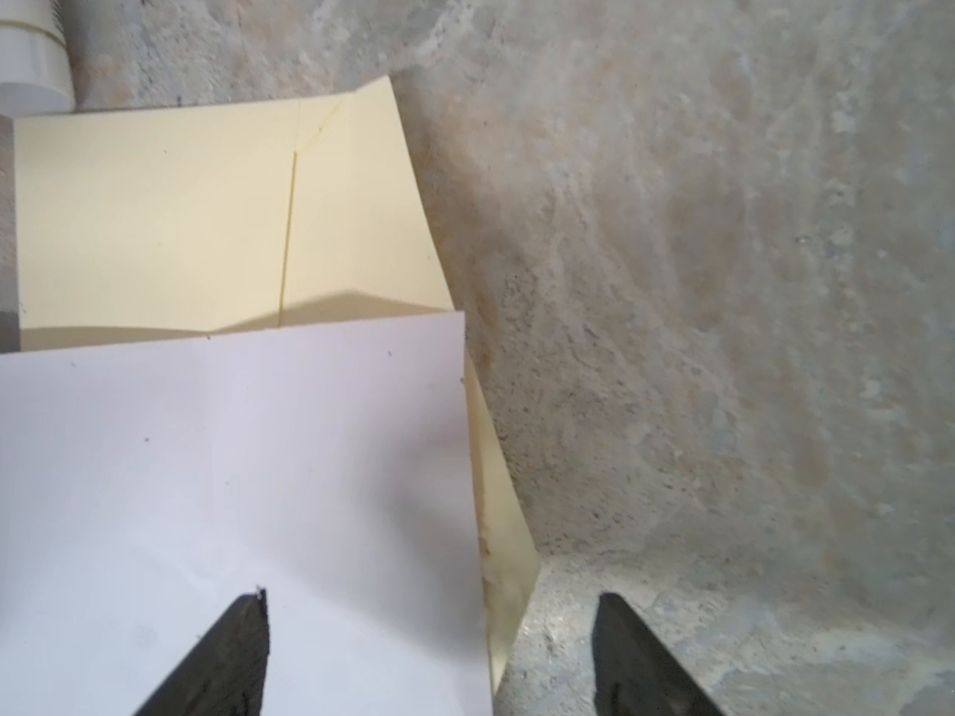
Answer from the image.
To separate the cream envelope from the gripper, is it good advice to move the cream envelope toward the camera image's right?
No
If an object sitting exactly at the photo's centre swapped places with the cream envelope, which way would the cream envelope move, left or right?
Right
